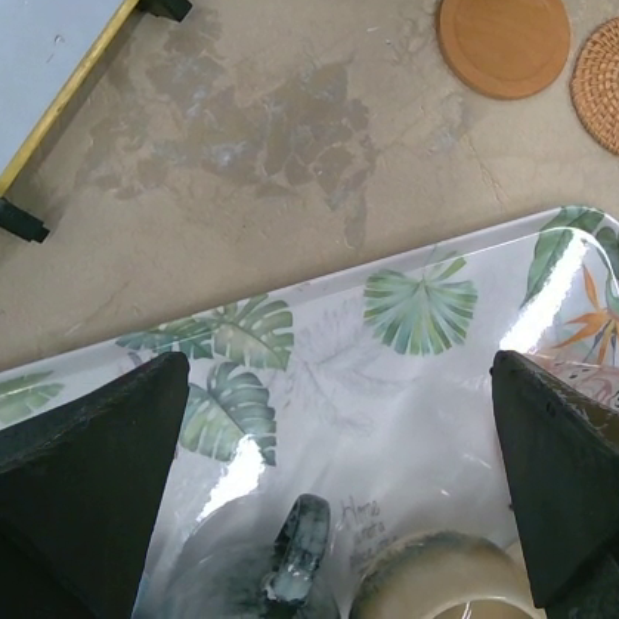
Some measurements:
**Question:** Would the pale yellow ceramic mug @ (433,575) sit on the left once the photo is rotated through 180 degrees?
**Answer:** Yes

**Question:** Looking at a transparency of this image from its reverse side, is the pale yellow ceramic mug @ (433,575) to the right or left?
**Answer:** Left

